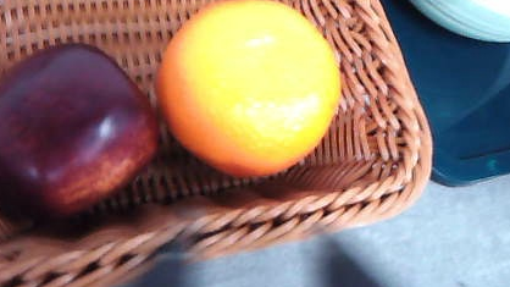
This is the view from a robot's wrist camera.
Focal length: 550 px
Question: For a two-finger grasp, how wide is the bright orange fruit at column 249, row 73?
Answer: Roughly 7.3 cm.

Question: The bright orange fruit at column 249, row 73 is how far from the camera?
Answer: Roughly 21.1 cm from the viewpoint.

